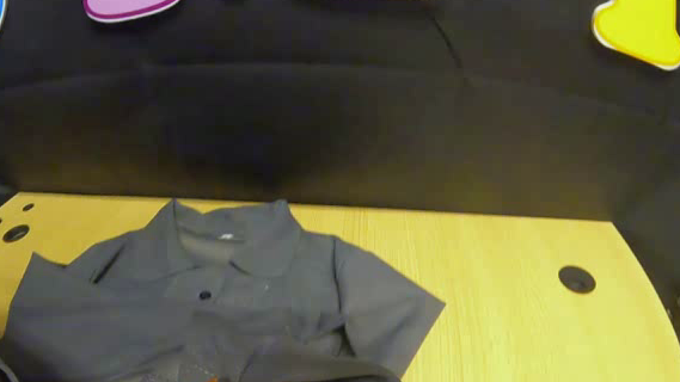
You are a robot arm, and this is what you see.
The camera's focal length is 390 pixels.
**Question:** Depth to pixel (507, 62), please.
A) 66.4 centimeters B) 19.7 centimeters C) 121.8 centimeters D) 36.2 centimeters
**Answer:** D

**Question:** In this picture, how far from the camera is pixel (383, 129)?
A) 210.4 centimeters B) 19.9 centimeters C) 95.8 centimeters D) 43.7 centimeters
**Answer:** D

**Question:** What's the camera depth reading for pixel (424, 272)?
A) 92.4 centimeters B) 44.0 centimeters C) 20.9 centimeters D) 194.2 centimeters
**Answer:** B

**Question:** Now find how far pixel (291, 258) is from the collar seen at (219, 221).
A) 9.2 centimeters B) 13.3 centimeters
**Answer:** B

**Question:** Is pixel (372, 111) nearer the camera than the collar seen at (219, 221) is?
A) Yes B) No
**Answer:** A

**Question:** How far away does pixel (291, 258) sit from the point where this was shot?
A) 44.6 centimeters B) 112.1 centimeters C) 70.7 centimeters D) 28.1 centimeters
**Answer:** A

